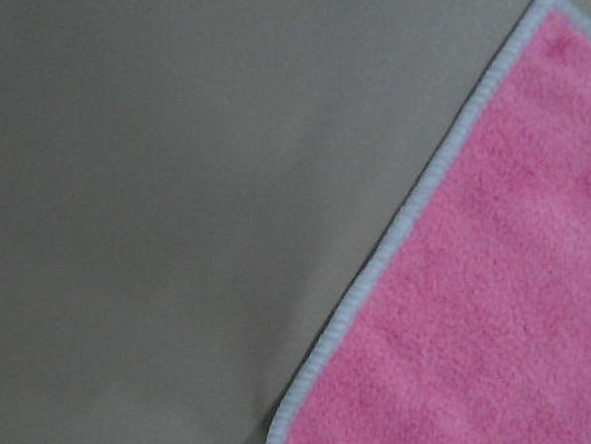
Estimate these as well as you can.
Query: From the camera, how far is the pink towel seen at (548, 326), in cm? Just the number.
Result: 23.0
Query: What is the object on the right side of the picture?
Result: A pink cloth with pale edging
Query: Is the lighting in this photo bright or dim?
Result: Fairly dim
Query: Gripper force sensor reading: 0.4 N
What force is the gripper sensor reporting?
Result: 0.4 N
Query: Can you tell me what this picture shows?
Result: A fuzzy pink cloth with a pale stitched border lies on a plain grey surface.
